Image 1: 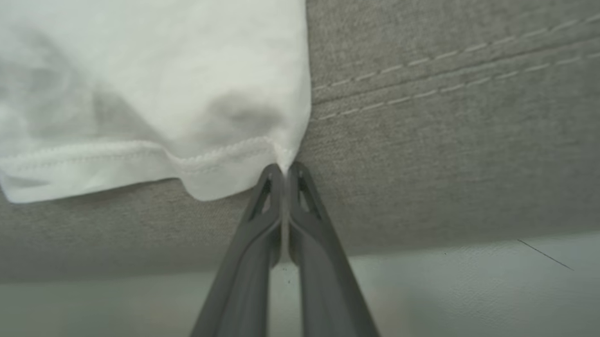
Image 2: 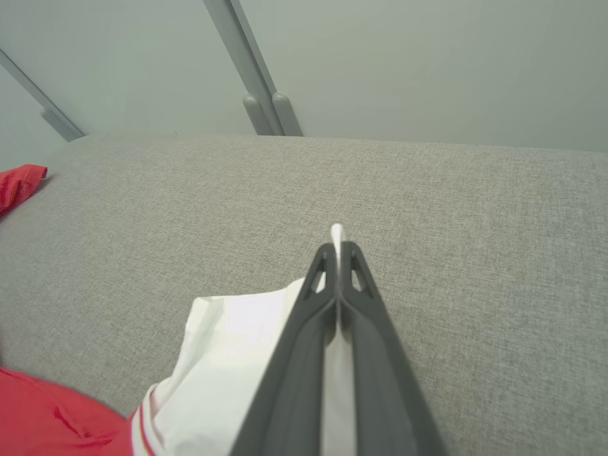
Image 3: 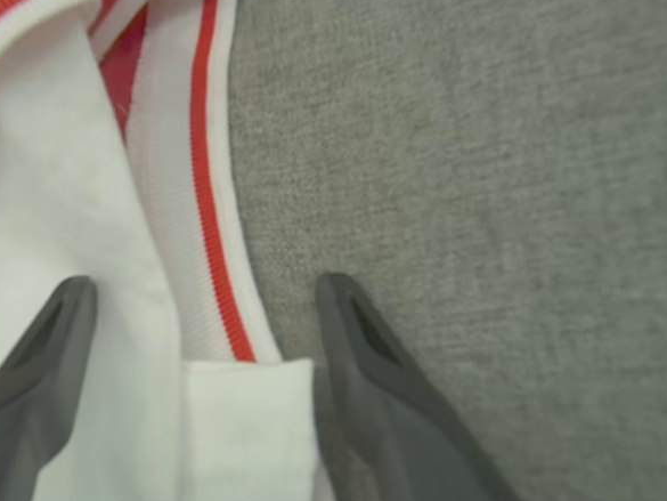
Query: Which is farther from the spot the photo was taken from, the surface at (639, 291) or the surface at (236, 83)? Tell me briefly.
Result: The surface at (236, 83) is deeper.
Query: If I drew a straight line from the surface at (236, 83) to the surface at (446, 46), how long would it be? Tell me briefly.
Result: I'd say 3.9 centimeters.
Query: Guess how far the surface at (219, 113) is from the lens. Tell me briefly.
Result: 10.8 centimeters from the camera.
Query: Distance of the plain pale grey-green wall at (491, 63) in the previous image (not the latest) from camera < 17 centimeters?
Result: Nope
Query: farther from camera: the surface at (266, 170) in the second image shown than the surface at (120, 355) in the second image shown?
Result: Yep
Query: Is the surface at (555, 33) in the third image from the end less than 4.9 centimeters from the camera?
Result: Nope
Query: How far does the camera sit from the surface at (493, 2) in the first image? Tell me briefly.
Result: 7.5 centimeters from the camera.
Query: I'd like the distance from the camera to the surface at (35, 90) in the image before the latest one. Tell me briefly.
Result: Looks like 101.6 centimeters.
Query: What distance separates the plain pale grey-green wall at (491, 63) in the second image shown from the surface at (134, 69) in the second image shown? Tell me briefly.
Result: About 73.3 centimeters apart.
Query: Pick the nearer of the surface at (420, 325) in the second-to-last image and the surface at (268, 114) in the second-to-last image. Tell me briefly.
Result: The nearer one is the surface at (420, 325) in the second-to-last image.
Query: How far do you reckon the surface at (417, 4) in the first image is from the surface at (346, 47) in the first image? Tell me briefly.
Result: ~1.9 centimeters
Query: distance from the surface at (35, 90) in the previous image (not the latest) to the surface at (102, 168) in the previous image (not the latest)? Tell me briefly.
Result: 95.6 centimeters
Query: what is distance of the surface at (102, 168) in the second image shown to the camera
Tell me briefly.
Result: It's roughly 38.7 centimeters from the lens.
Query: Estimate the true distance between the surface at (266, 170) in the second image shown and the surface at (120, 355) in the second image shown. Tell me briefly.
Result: roughly 17.4 centimeters
